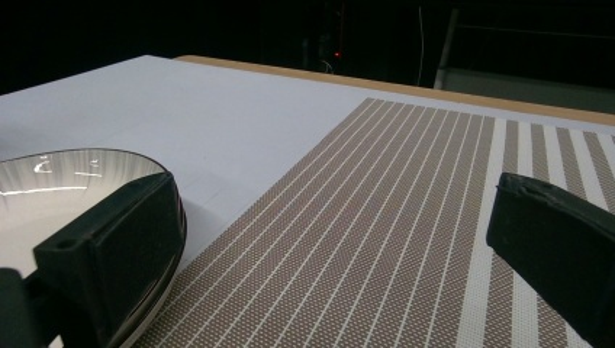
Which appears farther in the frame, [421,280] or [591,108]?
[591,108]

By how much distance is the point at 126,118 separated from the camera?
383 mm

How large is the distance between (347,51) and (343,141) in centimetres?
165.7

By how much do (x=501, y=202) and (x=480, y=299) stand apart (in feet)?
0.372

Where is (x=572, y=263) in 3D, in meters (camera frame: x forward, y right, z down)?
(0.065, 0.055, 0.018)

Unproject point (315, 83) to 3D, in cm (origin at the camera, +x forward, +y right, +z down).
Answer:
(46.8, 1.3, -13.4)

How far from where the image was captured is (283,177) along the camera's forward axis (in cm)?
26.9

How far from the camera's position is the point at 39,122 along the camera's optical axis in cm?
37.7

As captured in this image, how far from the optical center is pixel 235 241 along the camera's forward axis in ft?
0.689

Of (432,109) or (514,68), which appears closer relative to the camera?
(432,109)

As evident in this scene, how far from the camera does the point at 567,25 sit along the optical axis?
120.6cm

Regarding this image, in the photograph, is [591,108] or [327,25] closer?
[591,108]

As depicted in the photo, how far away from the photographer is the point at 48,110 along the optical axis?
0.406 metres

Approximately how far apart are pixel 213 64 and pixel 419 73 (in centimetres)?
127.9

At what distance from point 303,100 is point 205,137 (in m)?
0.142

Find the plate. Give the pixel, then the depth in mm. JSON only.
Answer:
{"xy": [65, 180], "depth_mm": 224}

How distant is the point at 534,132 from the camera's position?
31.7cm

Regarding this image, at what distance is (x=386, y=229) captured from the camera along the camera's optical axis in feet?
0.699

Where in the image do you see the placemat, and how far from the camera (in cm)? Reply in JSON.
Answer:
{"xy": [376, 210], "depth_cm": 22.9}
